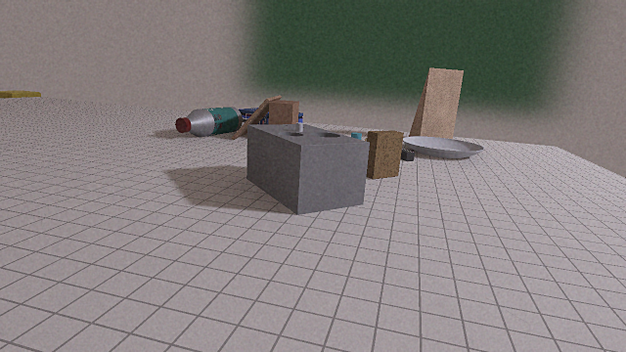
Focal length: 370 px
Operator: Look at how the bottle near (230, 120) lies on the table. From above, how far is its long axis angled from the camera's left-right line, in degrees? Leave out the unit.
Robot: 64
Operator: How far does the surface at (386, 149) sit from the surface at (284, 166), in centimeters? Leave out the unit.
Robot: 19.8
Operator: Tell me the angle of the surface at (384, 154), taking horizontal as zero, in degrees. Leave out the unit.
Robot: 90
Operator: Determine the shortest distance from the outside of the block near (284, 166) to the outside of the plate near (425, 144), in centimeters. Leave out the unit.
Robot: 28.7
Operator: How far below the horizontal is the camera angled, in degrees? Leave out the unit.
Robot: 15
